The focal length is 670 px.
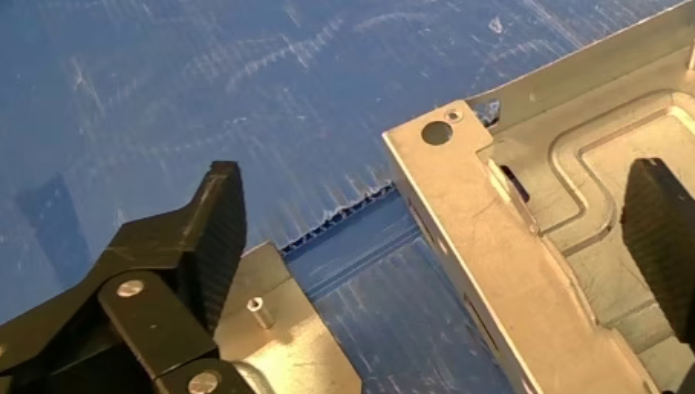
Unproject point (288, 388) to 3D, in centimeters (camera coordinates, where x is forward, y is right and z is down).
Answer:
(18.3, -1.5, 5.1)

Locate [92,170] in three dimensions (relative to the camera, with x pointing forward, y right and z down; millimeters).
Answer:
(247, -91, -10)

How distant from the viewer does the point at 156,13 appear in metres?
0.292

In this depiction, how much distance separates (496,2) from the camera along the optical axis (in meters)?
0.245

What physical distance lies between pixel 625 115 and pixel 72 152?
0.644 ft

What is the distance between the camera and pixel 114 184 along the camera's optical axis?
0.240 m

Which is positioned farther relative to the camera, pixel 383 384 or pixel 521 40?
pixel 521 40

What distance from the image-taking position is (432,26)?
0.805ft

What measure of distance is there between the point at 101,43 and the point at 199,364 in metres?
0.228

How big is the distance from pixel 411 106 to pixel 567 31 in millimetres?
62

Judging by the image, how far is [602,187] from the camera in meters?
0.189

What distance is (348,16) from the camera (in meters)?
0.261

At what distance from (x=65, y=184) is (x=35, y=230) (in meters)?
0.019

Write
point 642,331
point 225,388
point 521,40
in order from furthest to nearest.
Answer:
point 521,40 > point 642,331 > point 225,388

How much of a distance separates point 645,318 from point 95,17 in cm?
25.8

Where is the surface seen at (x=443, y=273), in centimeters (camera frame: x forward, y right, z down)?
(19.2, 2.8, 2.2)

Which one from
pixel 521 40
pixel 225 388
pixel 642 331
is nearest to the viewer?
pixel 225 388

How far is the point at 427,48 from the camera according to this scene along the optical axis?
0.787 ft

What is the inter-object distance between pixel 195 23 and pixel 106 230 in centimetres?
10.1

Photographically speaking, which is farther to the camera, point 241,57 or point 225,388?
point 241,57

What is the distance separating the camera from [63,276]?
8.76 inches

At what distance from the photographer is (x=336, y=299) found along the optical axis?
0.644ft

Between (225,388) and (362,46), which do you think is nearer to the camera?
(225,388)
